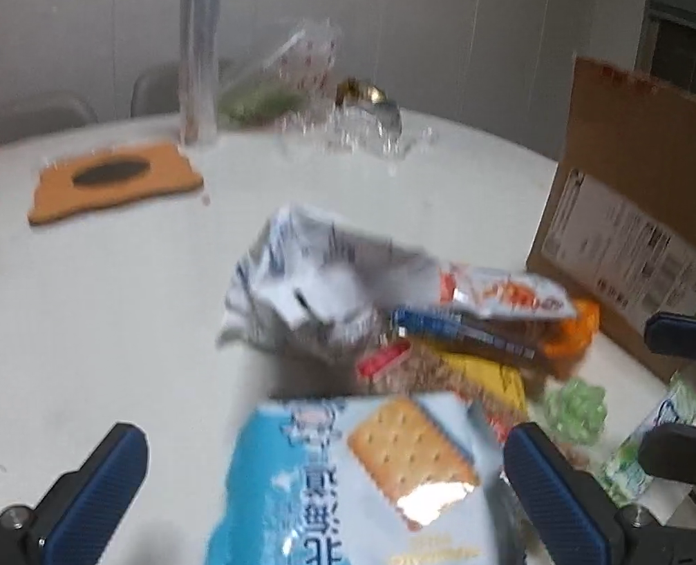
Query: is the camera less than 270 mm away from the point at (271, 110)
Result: no
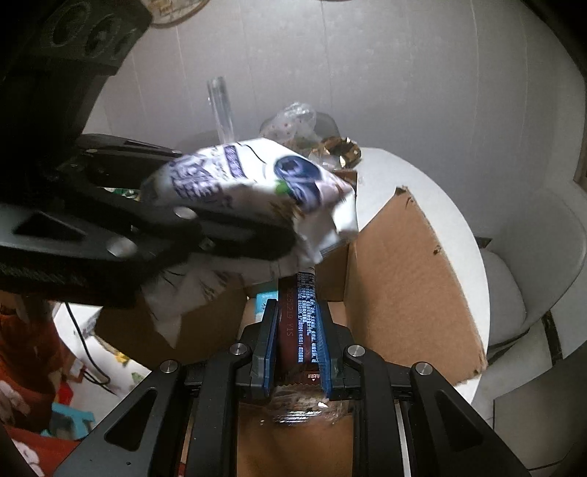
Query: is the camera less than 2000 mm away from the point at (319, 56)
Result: yes
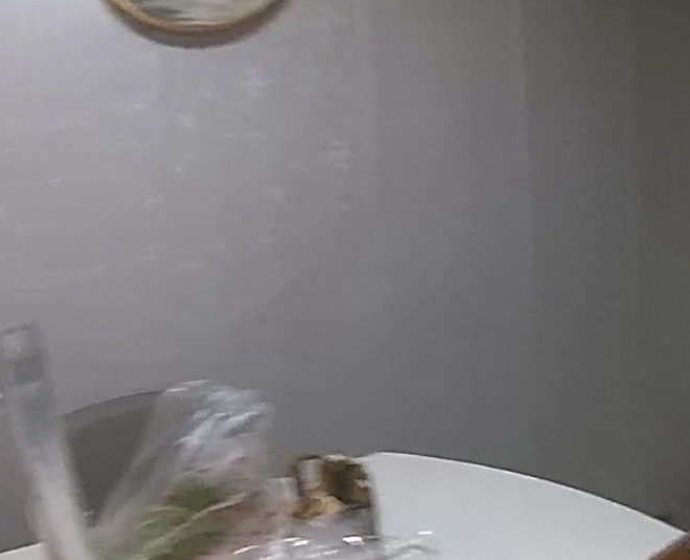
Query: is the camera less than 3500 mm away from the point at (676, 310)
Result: yes
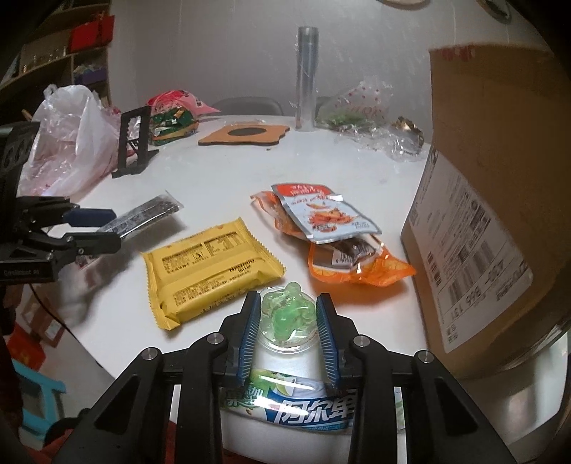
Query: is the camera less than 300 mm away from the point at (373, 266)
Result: yes
